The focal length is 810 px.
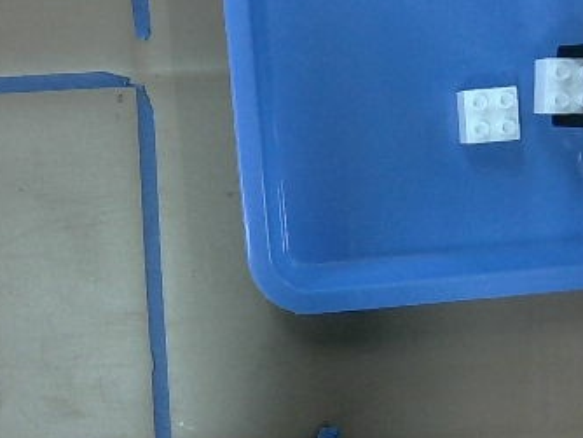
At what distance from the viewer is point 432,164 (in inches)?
19.73

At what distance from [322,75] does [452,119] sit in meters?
0.09

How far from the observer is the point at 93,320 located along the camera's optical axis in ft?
1.66

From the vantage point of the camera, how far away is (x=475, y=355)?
0.51 m

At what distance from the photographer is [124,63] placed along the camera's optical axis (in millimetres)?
491

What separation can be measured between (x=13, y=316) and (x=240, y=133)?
7.24 inches

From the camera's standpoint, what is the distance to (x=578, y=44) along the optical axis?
18.05 inches

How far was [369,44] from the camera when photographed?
0.49 meters

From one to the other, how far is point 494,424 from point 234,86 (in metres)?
0.27

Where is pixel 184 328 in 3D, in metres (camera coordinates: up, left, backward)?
(-0.068, 0.067, -0.508)

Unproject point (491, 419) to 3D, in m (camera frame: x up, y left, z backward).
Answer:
(-0.127, -0.127, -0.519)

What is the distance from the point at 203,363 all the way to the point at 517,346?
19.8 centimetres

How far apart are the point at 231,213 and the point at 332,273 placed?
0.238 feet

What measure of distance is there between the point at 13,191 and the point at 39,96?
0.06 m

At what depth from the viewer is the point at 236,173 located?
499mm

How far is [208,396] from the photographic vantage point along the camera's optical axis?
0.51m

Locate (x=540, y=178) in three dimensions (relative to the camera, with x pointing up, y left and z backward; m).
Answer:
(0.025, -0.155, -0.503)

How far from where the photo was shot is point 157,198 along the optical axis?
1.640ft
